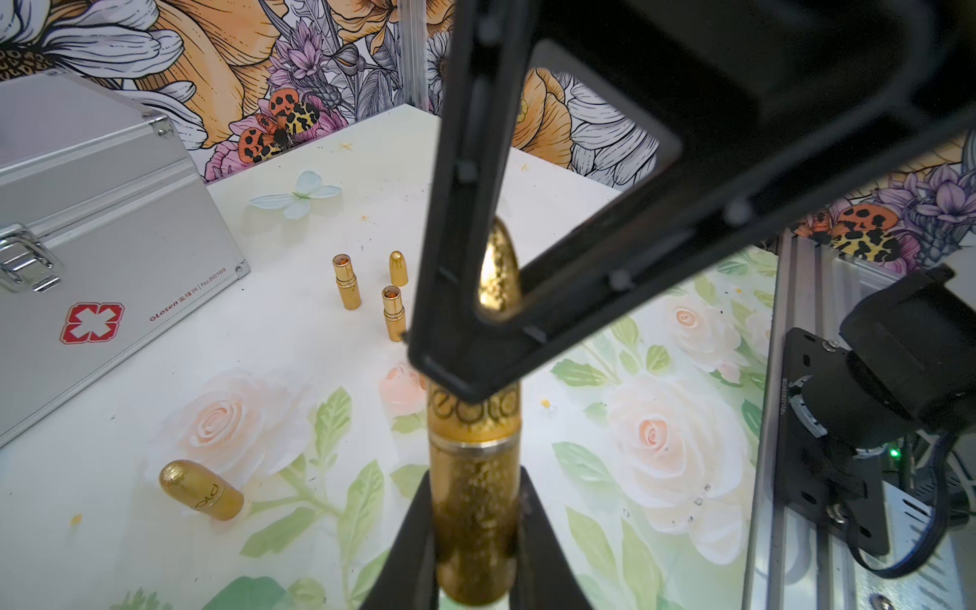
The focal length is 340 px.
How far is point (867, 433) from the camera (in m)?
0.278
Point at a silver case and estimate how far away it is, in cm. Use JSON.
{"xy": [103, 189], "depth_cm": 25.5}
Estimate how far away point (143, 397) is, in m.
0.295
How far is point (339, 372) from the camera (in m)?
0.323
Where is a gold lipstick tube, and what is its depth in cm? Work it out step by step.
Position in the image: (347, 284)
Opposite edges: (338, 254), (355, 308)
Apparent span = sqrt((355 - 338)**2 + (308 - 254)**2) = 57 px
True span ~ 5.9 cm
Depth = focal length * true span / apparent span = 340 * 5.9 / 57 = 35.2 cm
